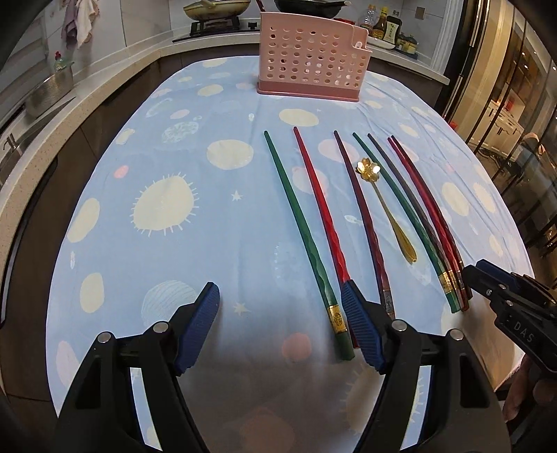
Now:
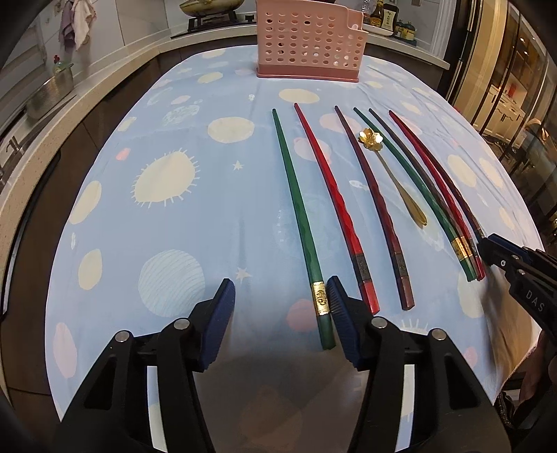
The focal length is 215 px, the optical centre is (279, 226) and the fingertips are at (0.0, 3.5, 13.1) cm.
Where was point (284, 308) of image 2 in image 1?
[279, 340]
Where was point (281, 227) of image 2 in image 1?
[278, 263]
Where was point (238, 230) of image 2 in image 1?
[237, 264]
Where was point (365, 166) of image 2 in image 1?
[360, 199]
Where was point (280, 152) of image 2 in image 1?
[279, 181]
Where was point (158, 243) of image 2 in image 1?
[159, 273]
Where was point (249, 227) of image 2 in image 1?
[248, 262]
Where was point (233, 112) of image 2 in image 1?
[233, 134]
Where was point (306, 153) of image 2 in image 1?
[304, 184]
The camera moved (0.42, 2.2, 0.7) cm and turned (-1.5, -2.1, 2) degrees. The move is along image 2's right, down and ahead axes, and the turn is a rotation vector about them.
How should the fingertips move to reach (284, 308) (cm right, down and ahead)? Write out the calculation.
In image 1: (279, 340)
Lens distortion: too large to triangulate
Depth ≈ 11.7 cm
Right of the camera ≈ 0.3 cm
Down from the camera ≈ 4.7 cm
Offset = (right, down, depth) - fingertips = (0.3, 4.7, 11.7) - (0.0, 3.5, 13.1) = (0.3, 1.2, -1.4) cm
Between the fingers? yes
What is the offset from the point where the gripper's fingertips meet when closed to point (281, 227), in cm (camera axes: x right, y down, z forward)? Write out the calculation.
In image 1: (278, 263)
Lens distortion: small
Corrected for the turn = (278, 263) rotated by (1.5, 2.1, -2) degrees = (287, 257)
Disparity in y = 257 - 227 = 30 px
Pixels from centre = 257 - 226 = 31 px
Depth = (focal length · move down - pixels from centre · move ahead) / disparity = (215 · 2.2 - 31 · 0.7) / 30 = (473 - 21.7) / 30 = 451.3 / 30 = 15.0 cm
Right of the camera = (x - centre x) · depth / focal length = (281 - 279) · 15.0 / 215 = 0.1 cm
Down from the camera = (y - centre y) · depth / focal length = (227 - 226) · 15.0 / 215 = 0.1 cm
Offset = (right, down, depth) - fingertips = (0.1, 0.1, 15.0) - (0.0, 3.5, 13.1) = (0.1, -3.4, 1.9) cm
Between the fingers? no
